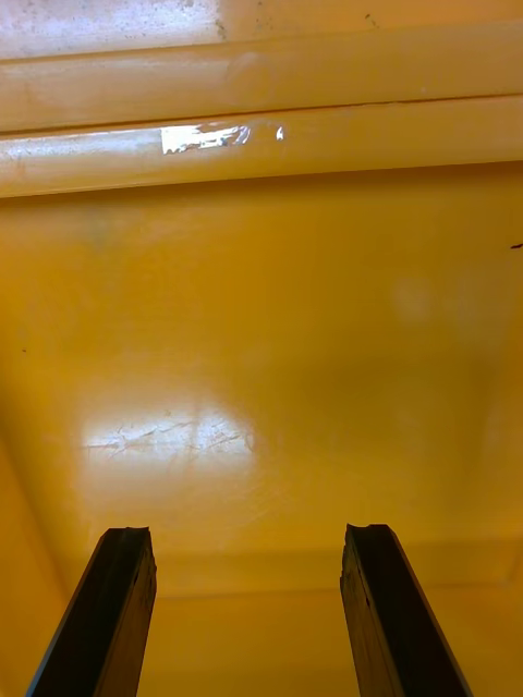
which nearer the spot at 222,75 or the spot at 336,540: The spot at 222,75
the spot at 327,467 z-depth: 24.2 centimetres
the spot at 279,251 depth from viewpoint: 18.7 centimetres
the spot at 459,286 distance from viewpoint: 19.4 centimetres
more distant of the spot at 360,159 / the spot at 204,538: The spot at 204,538
